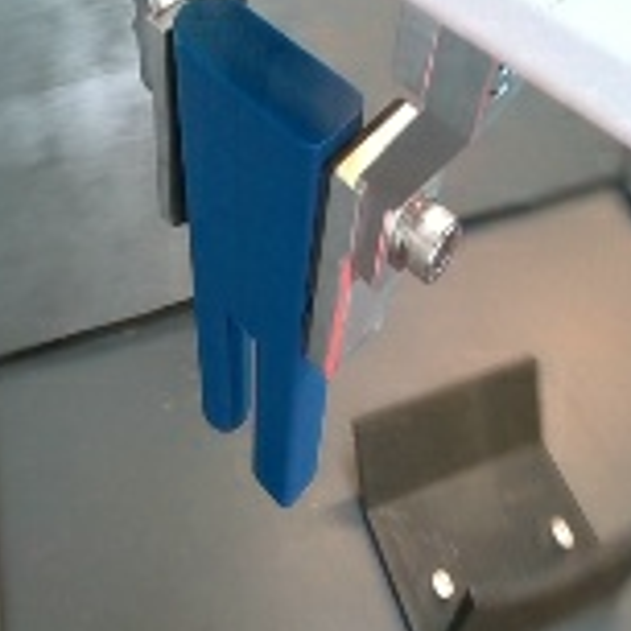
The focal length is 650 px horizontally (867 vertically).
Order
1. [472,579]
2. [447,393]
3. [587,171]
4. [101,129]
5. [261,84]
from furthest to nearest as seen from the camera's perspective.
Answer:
[587,171], [101,129], [447,393], [472,579], [261,84]

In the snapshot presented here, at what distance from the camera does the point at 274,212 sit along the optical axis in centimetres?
12.5

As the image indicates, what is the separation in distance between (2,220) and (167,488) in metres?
0.167

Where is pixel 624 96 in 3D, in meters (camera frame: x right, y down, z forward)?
(0.031, -0.016, 0.071)

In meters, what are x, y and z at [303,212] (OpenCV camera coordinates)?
(-0.003, -0.014, 0.119)

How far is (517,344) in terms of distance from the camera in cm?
46.0

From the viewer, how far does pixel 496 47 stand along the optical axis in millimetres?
79

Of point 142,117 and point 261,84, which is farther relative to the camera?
point 142,117

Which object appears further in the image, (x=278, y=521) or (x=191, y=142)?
(x=278, y=521)

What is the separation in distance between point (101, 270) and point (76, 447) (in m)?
0.091

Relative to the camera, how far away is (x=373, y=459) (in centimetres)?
36.9

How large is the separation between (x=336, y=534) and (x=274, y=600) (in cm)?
4.8

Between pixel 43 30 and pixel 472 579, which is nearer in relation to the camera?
pixel 472 579

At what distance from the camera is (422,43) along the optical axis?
104 mm

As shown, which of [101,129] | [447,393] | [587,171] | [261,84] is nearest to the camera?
[261,84]

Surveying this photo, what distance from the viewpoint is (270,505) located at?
0.372m

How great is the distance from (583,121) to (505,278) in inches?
5.08

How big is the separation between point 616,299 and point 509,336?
0.089 meters

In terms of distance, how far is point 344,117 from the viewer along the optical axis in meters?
0.116

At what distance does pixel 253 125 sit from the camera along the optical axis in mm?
119

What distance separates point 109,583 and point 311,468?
205 mm

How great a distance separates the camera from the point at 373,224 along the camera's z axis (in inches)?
4.49

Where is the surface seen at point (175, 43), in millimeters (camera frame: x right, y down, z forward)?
(-27, -40, 126)
